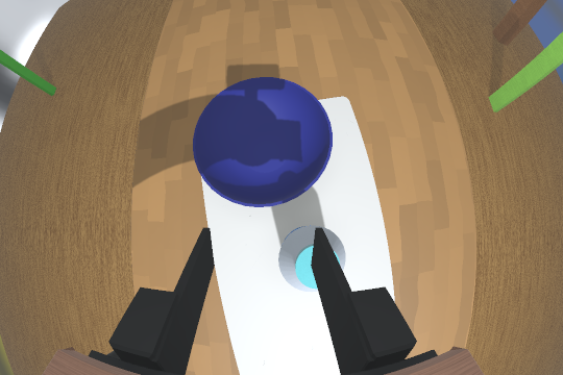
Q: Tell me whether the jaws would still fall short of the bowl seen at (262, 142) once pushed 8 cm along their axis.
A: yes
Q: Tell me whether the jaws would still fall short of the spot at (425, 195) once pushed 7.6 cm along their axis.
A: yes
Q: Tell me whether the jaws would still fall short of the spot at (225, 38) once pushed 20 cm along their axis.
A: yes
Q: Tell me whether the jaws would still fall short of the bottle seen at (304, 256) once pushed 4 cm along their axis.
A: no
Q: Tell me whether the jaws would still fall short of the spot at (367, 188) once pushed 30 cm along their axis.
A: no
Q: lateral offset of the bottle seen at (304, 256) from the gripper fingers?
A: 2.8 cm to the right
